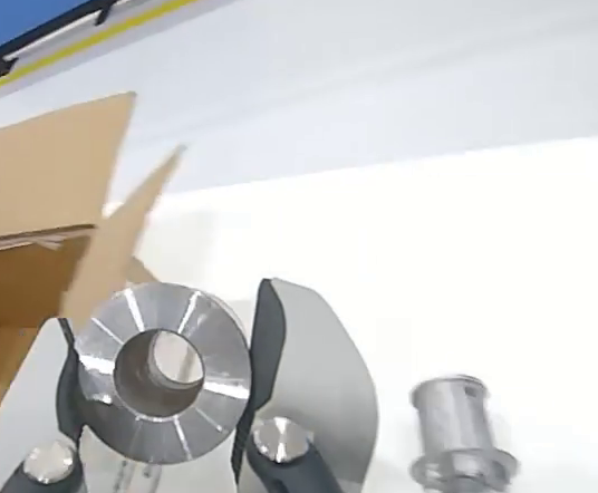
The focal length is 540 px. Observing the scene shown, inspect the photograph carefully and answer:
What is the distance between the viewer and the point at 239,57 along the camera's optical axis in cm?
199.7

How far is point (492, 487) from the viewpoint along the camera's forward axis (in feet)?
1.077

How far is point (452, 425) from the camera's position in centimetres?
33.2

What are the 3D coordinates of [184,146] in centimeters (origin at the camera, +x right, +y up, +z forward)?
(-38.6, 31.9, 180.6)

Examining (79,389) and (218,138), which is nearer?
(79,389)

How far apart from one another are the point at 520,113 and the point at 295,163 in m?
0.552

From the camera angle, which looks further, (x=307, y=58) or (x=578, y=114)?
(x=307, y=58)

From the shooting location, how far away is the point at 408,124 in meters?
1.483

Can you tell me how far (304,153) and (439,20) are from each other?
56.2cm

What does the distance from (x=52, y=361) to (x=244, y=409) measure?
0.132 feet

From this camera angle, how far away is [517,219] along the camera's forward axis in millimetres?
445

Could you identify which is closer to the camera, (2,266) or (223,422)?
(223,422)

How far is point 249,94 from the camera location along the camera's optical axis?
183.7 centimetres

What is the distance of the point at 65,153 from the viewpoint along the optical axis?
43.5 centimetres

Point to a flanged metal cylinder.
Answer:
(167, 373)

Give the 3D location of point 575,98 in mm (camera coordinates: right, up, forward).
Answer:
(603, 317, 1336)

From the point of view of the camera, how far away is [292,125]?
1655mm

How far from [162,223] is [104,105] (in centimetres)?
18.2
